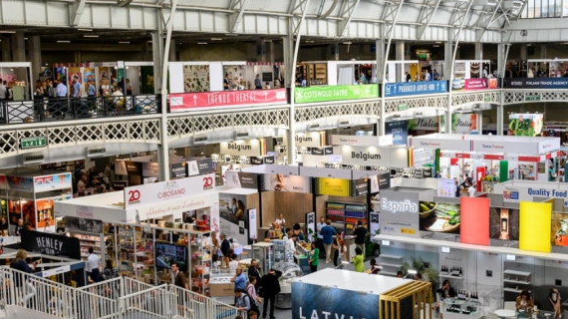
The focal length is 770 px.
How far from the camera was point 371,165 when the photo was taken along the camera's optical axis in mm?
28197

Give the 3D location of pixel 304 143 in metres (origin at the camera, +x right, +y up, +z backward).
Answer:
(0.94, 0.74, -34.86)

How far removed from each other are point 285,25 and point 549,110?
91.4ft

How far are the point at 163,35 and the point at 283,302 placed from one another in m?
11.5

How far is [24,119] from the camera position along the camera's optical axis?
2266 centimetres

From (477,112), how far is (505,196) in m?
31.0

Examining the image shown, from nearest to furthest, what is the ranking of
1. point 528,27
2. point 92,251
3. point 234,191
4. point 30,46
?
point 92,251 → point 234,191 → point 30,46 → point 528,27

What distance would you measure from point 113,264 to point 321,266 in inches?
237

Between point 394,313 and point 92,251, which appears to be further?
point 92,251

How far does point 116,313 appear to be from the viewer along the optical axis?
1312 centimetres

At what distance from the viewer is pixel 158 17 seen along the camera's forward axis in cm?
2614

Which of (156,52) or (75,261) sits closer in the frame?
(75,261)

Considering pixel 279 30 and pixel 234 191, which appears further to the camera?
pixel 279 30

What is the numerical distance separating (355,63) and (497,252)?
21.0 meters

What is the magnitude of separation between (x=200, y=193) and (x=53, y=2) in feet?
24.7

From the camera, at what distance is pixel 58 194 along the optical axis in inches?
940

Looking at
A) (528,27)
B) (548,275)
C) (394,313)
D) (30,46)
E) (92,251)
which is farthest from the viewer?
(528,27)

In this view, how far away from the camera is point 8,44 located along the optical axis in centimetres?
3009

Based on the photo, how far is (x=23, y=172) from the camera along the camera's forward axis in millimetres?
23967

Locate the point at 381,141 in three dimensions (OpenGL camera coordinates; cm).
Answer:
(394, 74, -3101)

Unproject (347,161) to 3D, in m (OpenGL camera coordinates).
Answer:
(2.38, -0.10, -28.76)

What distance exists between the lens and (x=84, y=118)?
80.0 feet

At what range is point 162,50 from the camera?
26.3 m
